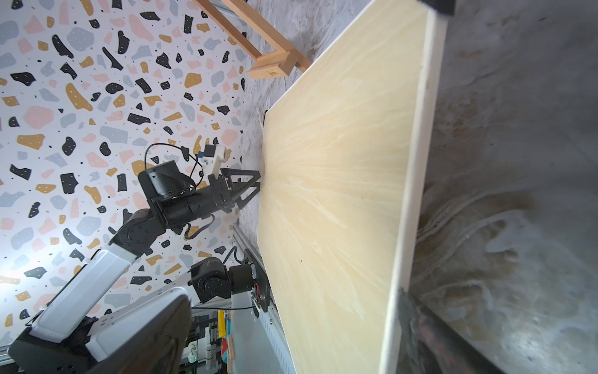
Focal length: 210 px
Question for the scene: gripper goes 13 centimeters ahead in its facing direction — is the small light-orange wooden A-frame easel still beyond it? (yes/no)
yes
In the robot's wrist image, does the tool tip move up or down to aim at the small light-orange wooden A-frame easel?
up
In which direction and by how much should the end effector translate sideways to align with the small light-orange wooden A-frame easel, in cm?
left 3.5 centimeters
